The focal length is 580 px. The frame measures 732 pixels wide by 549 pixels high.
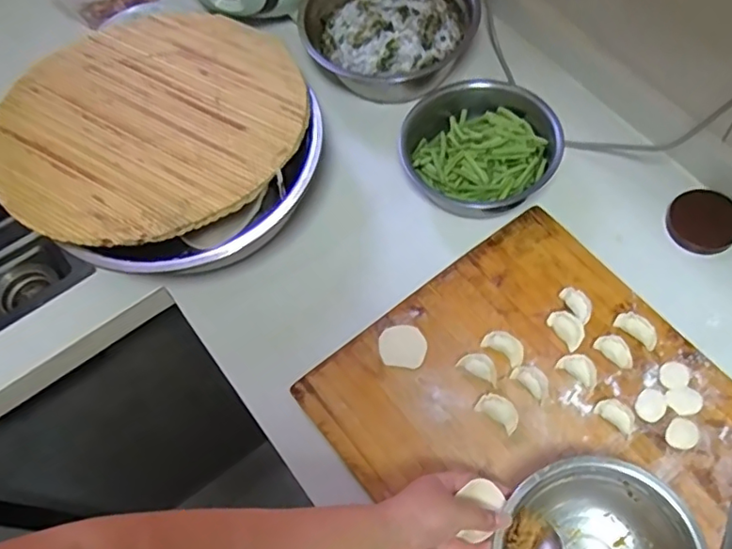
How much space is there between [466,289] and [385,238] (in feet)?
0.432

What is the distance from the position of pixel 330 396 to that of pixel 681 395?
0.358 m

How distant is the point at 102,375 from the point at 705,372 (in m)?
0.762

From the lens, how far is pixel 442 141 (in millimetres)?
720

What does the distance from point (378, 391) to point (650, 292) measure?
332mm

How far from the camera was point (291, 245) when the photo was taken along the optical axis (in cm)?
71.9

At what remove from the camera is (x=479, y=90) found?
0.735 metres

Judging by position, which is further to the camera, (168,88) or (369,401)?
(168,88)

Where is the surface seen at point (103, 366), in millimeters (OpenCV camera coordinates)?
(-352, 129, 827)

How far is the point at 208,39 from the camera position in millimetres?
773

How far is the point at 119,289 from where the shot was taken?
2.346 feet

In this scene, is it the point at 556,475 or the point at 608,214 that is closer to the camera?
the point at 556,475

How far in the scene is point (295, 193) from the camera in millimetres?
651

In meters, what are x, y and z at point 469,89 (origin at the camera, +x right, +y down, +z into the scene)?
(0.132, -0.225, 0.736)

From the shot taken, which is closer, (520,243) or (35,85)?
(520,243)

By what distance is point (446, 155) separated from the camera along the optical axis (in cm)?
70.4

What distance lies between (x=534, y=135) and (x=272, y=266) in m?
0.353

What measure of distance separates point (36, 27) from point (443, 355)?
2.862 feet

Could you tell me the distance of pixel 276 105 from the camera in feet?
2.242

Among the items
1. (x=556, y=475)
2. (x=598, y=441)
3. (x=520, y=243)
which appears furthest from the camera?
(x=520, y=243)

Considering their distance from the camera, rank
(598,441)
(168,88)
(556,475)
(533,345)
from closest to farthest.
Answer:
1. (556,475)
2. (598,441)
3. (533,345)
4. (168,88)

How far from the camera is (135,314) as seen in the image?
0.722 meters

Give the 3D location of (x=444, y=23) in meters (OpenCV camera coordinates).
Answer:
(0.108, -0.324, 0.792)
